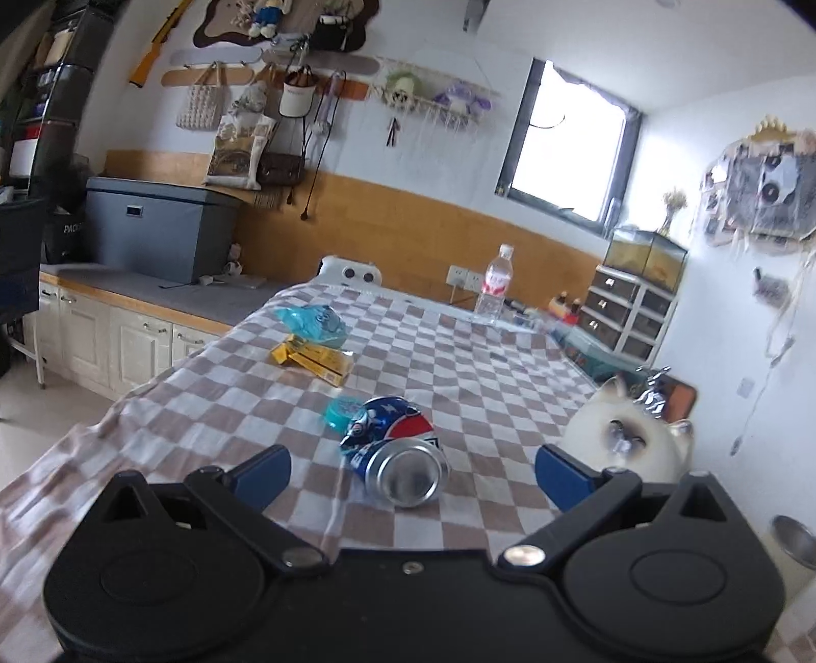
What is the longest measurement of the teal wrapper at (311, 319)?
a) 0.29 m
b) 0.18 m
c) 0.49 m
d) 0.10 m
d

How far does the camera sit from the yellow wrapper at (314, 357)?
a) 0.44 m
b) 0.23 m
a

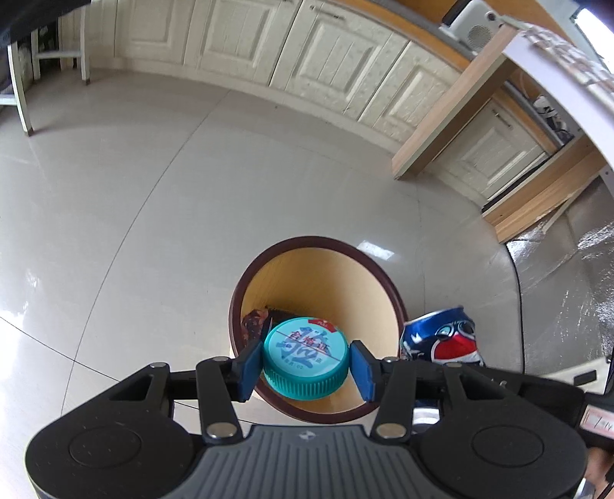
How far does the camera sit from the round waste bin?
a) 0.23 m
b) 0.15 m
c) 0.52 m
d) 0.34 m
d

